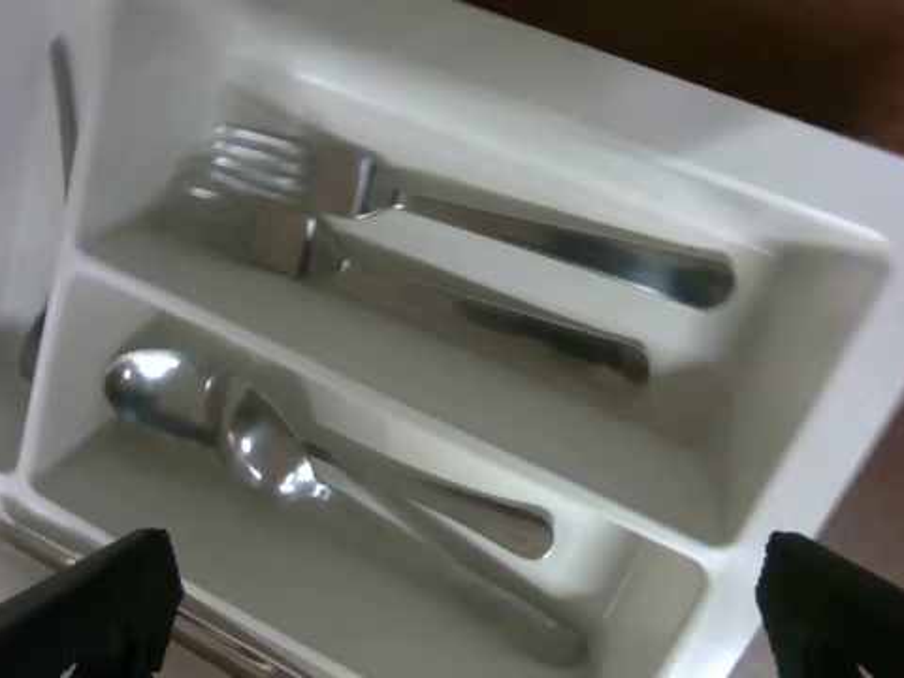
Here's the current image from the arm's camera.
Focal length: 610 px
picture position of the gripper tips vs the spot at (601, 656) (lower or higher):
higher
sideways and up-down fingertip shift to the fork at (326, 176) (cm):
5 left, 3 up
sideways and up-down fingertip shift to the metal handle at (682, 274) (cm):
8 right, 0 up
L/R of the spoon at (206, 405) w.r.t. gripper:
left
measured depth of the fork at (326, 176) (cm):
24
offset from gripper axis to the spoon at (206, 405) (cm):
11 left, 6 down
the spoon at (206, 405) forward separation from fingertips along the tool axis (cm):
15
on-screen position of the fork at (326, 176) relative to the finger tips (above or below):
above
